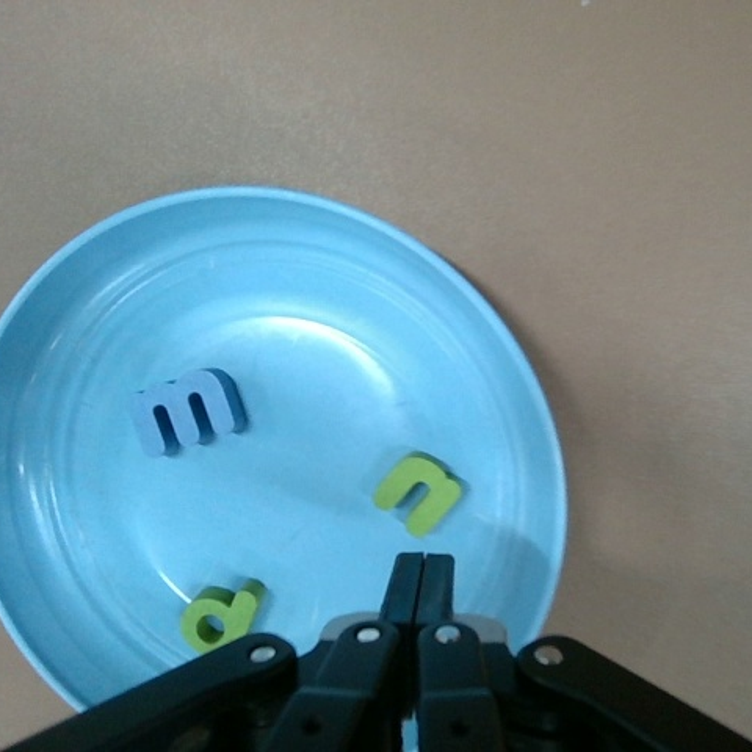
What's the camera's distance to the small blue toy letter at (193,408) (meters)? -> ~0.203 m
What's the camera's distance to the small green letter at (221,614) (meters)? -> ~0.212 m
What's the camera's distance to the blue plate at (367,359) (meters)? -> ~0.202 m
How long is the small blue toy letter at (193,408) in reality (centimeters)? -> ~3.7 cm
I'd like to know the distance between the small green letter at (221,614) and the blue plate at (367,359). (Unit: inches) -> ~4.1 in
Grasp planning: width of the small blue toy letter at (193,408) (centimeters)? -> ~2.2 cm
